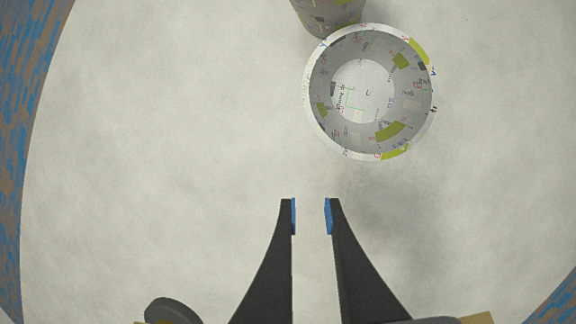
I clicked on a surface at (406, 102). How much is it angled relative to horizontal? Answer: ~75 deg.
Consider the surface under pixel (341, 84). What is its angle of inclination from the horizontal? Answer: ~0 deg.
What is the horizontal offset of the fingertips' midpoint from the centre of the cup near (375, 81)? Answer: ~5.9 centimeters.
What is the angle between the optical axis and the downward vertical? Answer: ~17 deg.
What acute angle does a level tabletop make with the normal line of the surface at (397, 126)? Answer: ~11 deg.
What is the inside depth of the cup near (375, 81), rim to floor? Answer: ~6.8 centimeters.
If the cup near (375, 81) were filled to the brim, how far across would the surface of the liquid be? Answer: ~7.9 centimeters.
